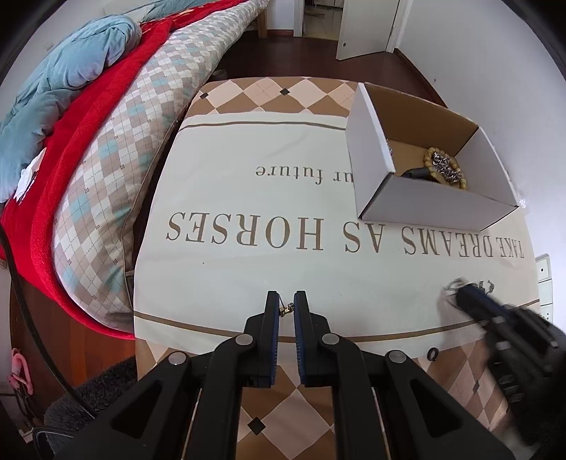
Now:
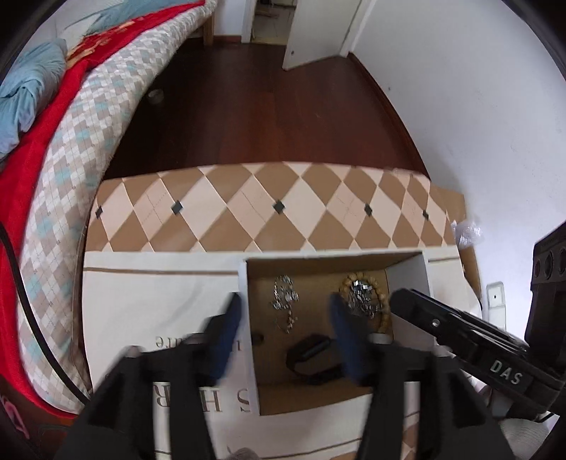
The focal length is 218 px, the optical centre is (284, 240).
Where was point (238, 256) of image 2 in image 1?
[341, 118]
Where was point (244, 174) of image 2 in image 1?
[338, 82]
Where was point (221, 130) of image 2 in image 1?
hidden
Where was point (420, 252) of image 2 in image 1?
[477, 126]
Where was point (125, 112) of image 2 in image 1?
[214, 57]
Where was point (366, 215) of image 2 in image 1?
hidden
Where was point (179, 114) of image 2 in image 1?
hidden
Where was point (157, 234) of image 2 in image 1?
[267, 103]
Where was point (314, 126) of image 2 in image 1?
hidden
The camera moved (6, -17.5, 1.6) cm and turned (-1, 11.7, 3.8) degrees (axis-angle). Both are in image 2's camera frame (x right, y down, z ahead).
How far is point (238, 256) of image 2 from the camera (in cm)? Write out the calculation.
In image 1: (341, 118)
Lens distortion: too large to triangulate
Estimated depth: about 22.7 cm
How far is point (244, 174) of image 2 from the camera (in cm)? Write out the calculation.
In image 1: (338, 82)
Lens distortion: too large to triangulate
Estimated depth: about 25.9 cm
